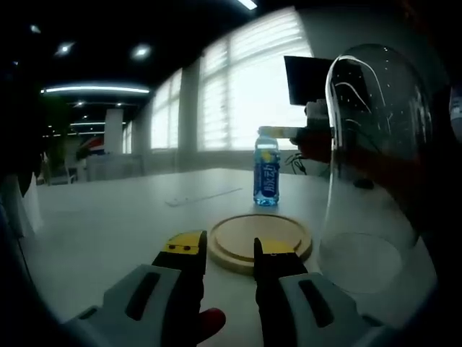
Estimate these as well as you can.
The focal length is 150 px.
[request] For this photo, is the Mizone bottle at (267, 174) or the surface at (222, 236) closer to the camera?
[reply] the surface at (222, 236)
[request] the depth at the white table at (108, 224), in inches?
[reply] ~9.4 in
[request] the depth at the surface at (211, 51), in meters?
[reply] ~2.089 m
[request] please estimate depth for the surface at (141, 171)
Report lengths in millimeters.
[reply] ~931 mm
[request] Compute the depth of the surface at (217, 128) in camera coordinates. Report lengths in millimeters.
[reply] ~2069 mm
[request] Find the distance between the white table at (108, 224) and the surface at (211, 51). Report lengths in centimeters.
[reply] ~285.3 cm
